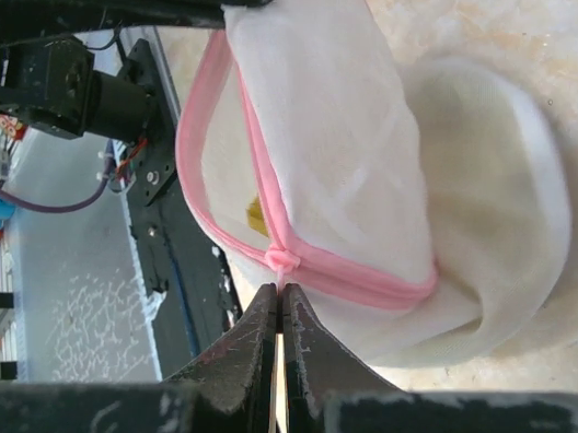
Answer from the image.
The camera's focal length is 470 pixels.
In terms of distance from the camera, by what margin does pixel <47, 179> exceed pixel <64, 117> (inches)?
=> With pixel <64, 117> set to zero depth, pixel <47, 179> sits at 12.3 inches.
In this picture, how far from the camera is pixel <556, 406> (inches)?
=> From the lens, pixel <556, 406> is about 1.3 inches away.
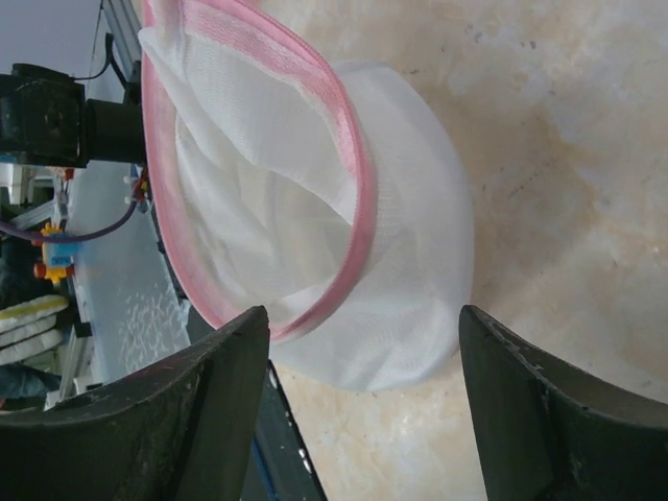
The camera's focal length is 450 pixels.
In terms of distance from the camera, by what margin does pixel <291, 476> exceed pixel <538, 480> (inches)?
=> With pixel <538, 480> set to zero depth, pixel <291, 476> sits at 10.2 inches.
In this picture, how far from the camera is pixel <67, 76> (inches)?
=> From the lens, pixel <67, 76> is about 17.7 inches away.
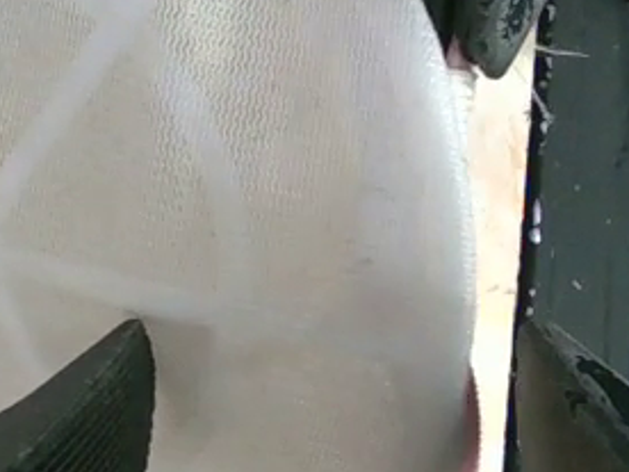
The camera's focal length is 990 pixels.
In this picture, how far from the camera is pixel <267, 213> (inches)?
=> From the lens, pixel <267, 213> is about 5.3 inches away.
